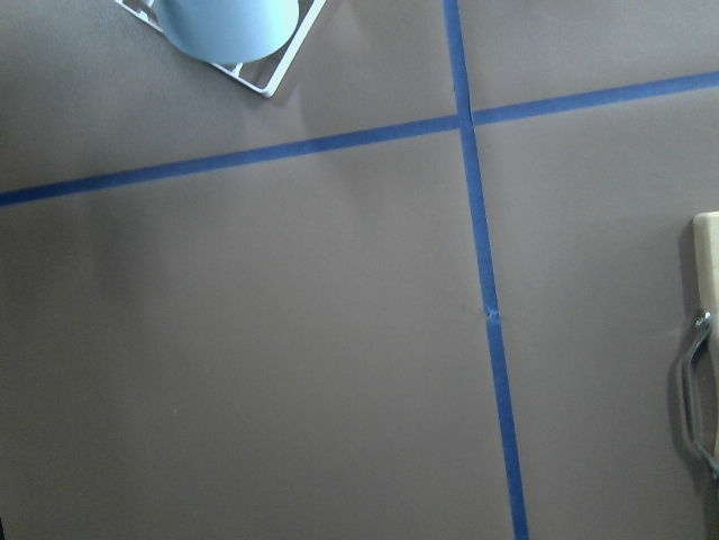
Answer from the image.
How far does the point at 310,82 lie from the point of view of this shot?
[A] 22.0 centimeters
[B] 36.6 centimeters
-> B
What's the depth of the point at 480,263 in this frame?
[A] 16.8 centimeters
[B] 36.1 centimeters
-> B
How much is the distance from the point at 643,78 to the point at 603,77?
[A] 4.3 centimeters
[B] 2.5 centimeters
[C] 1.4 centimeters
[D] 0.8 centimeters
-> B
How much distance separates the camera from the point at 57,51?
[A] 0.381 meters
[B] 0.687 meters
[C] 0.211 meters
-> A
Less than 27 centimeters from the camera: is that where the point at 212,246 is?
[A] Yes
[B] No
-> B
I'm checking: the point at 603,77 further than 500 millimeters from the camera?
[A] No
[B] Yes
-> A
